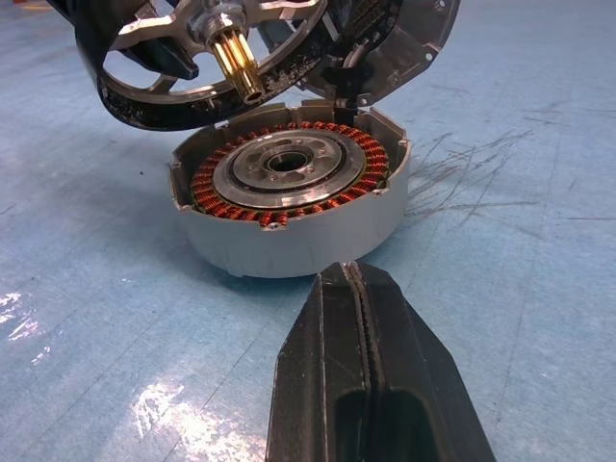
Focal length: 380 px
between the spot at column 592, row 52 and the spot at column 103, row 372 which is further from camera The spot at column 592, row 52
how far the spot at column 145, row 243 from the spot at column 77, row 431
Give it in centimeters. Approximately 8.3 centimeters
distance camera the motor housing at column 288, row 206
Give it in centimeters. Approximately 13.7 centimeters
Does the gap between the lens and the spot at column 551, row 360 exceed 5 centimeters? Yes
